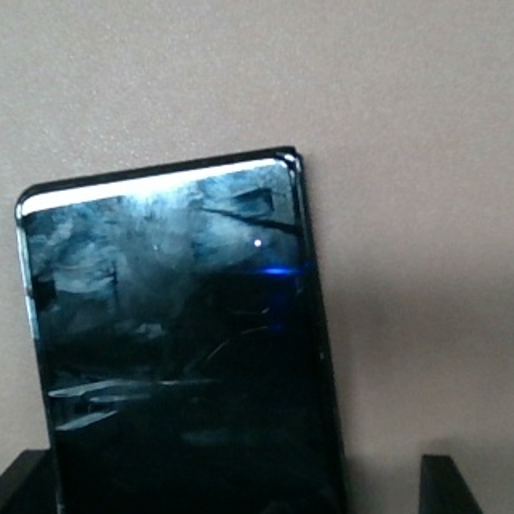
**Question:** From the jaws, how far left or right is the long slim black phone at column 188, row 386, in inches? Reply in plain English.
**Answer:** The TCP must translate sideways to align with the long slim black phone at column 188, row 386, by 0.5 in left.

**Question:** Vertical offset of the long slim black phone at column 188, row 386 w.r.t. gripper axis, gripper frame. (in inches) Reply in plain English.
**Answer:** Looking through the wrist camera, the vertical separation between the gripper's forward line and the long slim black phone at column 188, row 386 is 1.1 in up.

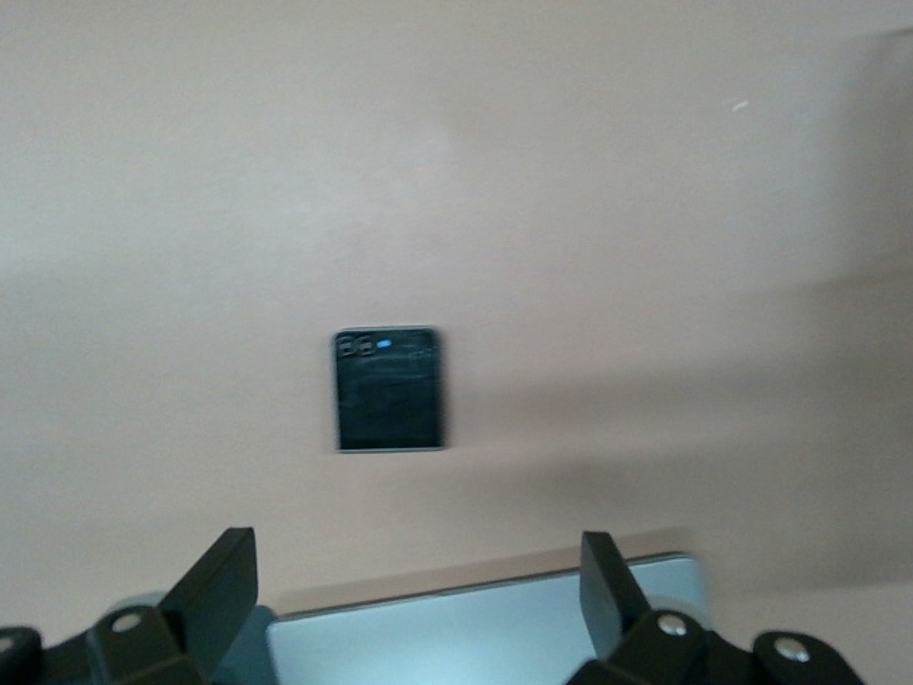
**Question:** From the jaws, how far left or right is the flip phone, in inches? Reply in plain English.
**Answer:** The TCP must translate sideways to align with the flip phone, by 1.4 in left.

**Question:** Vertical offset of the flip phone w.r.t. gripper axis, gripper frame. (in inches) Reply in plain English.
**Answer:** Looking through the wrist camera, the vertical separation between the gripper's forward line and the flip phone is 0.2 in up.

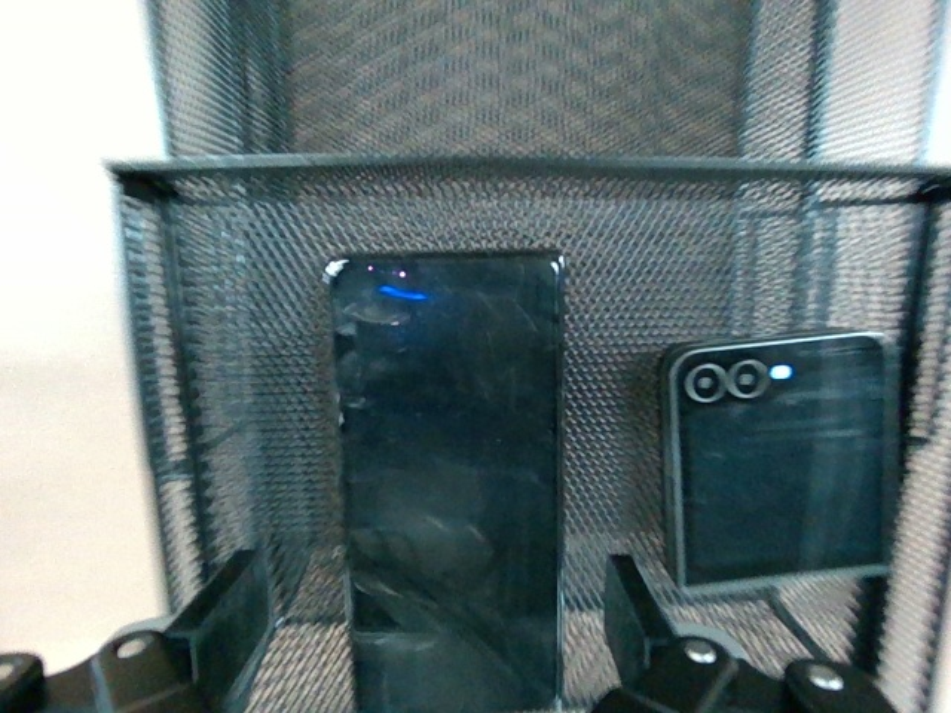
**Question:** From the jaws, how far left or right is the black flip phone at column 779, row 462, in inches? Reply in plain English.
**Answer:** The TCP must translate sideways to align with the black flip phone at column 779, row 462, by 4.2 in right.

**Question:** Vertical offset of the long slim black phone at column 446, row 462 w.r.t. gripper axis, gripper frame. (in inches) Reply in plain English.
**Answer:** Looking through the wrist camera, the vertical separation between the gripper's forward line and the long slim black phone at column 446, row 462 is 1.0 in up.

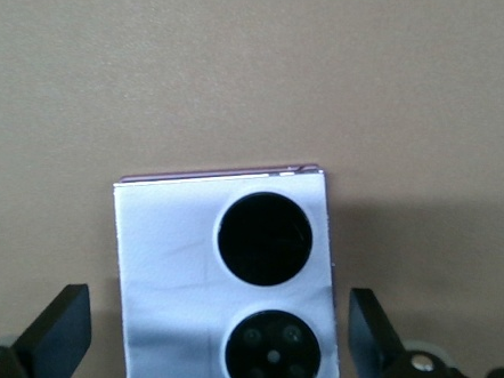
**Question:** Vertical offset of the white-lilac phone at column 224, row 290 w.r.t. gripper axis, gripper frame. (in inches) Reply in plain English.
**Answer:** Looking through the wrist camera, the vertical separation between the gripper's forward line and the white-lilac phone at column 224, row 290 is 0.5 in up.

